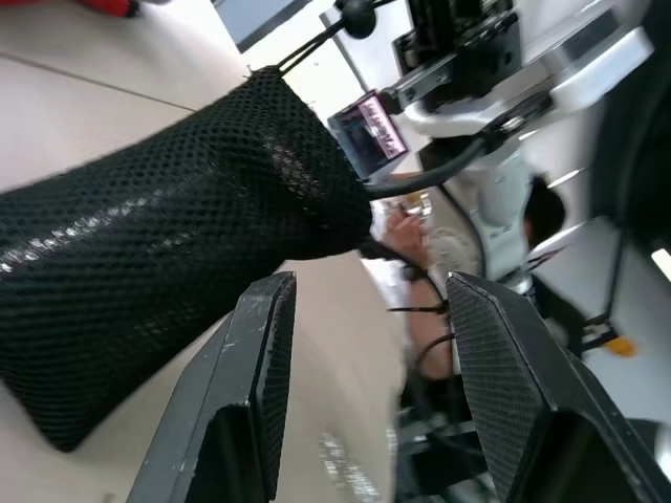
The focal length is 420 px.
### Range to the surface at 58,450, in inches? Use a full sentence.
The surface at 58,450 is at a depth of 4.4 in.

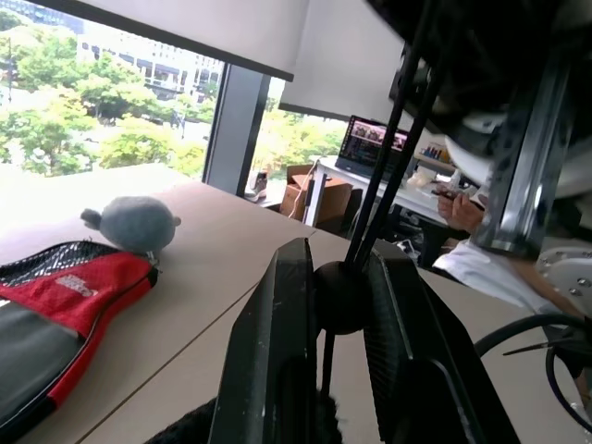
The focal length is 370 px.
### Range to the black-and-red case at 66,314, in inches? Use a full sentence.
The black-and-red case at 66,314 is at a depth of 11.0 in.

